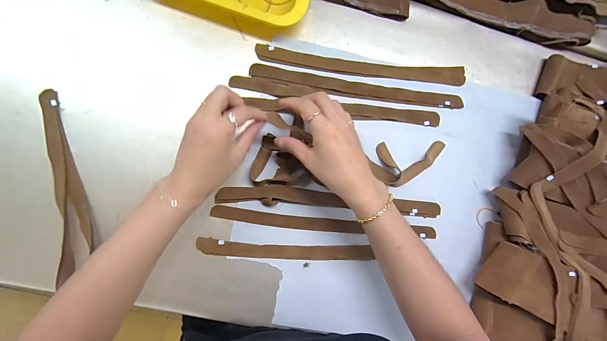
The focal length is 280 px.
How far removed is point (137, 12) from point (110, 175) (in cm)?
23.1

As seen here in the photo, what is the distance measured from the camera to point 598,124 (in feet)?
1.312

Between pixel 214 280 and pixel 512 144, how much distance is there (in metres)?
0.490

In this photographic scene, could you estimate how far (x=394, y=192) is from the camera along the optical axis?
40.8 cm

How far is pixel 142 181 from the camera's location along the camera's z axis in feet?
1.252

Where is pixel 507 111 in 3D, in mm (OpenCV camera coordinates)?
(324, -94, 441)

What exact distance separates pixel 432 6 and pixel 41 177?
608mm

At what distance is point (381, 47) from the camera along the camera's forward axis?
42.5 cm

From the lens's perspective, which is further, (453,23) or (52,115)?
(453,23)

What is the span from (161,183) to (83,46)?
244mm

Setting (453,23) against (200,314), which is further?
(453,23)

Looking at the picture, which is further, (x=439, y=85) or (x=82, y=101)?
(x=439, y=85)

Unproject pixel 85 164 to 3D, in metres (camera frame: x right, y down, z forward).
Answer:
(-0.289, -0.009, 0.369)

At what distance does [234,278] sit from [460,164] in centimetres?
37.2

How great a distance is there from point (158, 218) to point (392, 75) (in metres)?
0.371

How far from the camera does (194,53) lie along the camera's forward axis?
396 millimetres

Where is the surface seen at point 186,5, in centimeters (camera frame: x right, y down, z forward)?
(-16.8, -23.9, 40.0)

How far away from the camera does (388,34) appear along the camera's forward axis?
427 mm

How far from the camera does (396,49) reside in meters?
0.427

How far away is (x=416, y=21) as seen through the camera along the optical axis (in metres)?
0.433

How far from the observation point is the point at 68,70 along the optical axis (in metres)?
0.371
